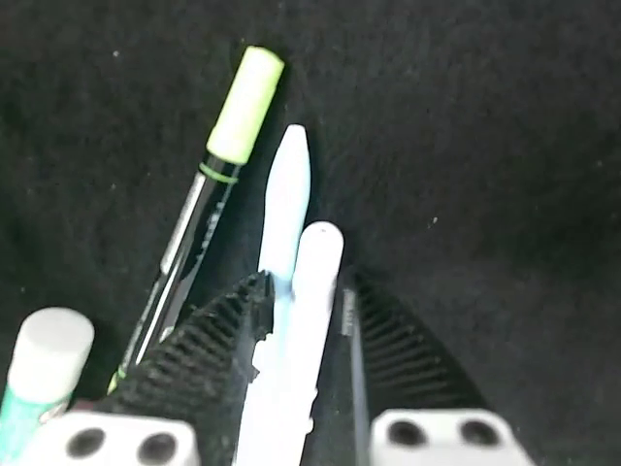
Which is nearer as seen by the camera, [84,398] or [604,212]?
[604,212]

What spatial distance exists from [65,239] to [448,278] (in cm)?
11.5

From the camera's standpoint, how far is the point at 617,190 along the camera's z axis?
0.386ft

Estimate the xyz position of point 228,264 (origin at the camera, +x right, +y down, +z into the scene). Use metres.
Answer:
(-0.023, 0.011, 0.133)

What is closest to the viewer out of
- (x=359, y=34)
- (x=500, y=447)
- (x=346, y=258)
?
(x=500, y=447)

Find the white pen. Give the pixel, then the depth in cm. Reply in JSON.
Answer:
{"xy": [315, 256], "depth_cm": 11.9}

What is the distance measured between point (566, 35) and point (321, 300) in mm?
89

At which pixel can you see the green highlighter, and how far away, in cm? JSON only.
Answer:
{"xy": [244, 92], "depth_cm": 10.3}

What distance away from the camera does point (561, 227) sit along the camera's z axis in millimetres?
123

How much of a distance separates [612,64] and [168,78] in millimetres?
107

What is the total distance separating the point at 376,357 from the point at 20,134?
0.356 ft

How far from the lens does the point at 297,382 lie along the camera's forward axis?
0.440 feet

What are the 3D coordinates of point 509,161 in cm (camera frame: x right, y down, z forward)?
(5.4, -1.8, 11.6)

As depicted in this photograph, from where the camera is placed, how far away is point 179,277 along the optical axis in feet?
0.392

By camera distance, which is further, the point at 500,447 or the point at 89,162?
the point at 89,162

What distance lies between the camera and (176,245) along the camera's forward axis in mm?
117

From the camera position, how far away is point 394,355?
97mm

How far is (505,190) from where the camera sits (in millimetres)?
119

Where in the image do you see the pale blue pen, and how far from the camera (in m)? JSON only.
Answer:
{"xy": [288, 185], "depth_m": 0.113}

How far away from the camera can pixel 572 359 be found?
0.144 metres
